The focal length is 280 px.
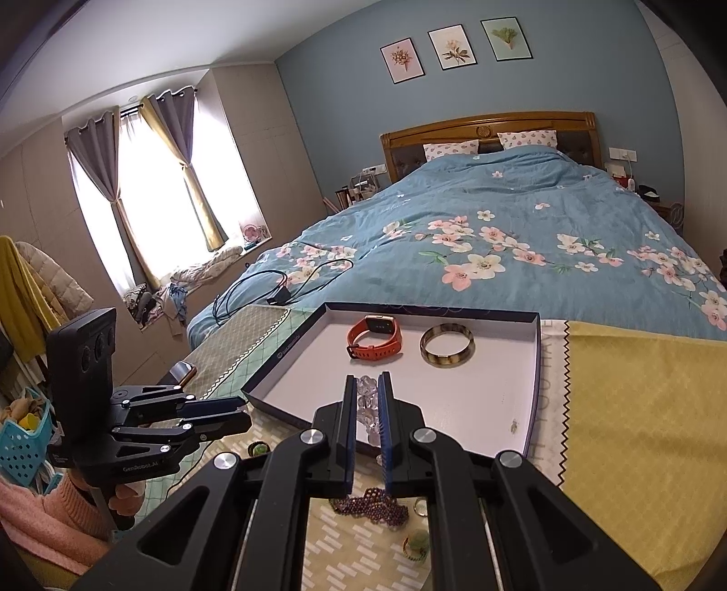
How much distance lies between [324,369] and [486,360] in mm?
191

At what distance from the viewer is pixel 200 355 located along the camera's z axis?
1.501 feet

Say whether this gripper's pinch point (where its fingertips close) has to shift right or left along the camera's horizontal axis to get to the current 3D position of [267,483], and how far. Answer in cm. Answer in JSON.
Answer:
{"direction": "left", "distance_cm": 2.5}

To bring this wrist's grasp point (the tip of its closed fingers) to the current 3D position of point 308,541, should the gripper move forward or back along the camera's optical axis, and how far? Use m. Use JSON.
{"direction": "forward", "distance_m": 0.035}

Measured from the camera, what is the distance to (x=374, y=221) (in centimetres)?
112.2

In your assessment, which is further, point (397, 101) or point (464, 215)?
point (397, 101)

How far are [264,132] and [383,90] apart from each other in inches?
46.89

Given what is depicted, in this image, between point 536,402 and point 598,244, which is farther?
point 598,244

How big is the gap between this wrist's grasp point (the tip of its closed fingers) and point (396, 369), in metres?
0.178

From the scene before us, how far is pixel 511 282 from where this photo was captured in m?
0.482

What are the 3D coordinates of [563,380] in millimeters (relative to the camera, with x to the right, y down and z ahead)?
(190, 63, 214)

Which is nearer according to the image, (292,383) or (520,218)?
(292,383)

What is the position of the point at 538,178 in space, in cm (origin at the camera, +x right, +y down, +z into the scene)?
(93.7, -73.5, 116.3)

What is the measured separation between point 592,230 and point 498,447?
2.666 feet

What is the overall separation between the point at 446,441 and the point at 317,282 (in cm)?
80.4

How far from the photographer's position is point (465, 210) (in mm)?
850

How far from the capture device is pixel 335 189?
2756 millimetres

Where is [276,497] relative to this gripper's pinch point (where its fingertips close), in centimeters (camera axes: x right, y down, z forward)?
(-2.2, 0.7, -7.6)

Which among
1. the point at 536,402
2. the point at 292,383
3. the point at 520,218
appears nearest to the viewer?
the point at 536,402

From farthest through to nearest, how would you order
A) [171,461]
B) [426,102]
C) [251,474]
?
[426,102] > [171,461] > [251,474]

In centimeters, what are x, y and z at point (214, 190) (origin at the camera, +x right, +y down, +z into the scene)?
(-143.0, -117.9, 218.1)

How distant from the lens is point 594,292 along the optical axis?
392mm

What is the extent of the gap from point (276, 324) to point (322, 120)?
8.847 feet

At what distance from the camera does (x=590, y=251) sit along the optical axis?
0.540 metres

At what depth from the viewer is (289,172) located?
2491mm

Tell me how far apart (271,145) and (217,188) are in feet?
2.207

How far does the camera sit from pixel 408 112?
1876 mm
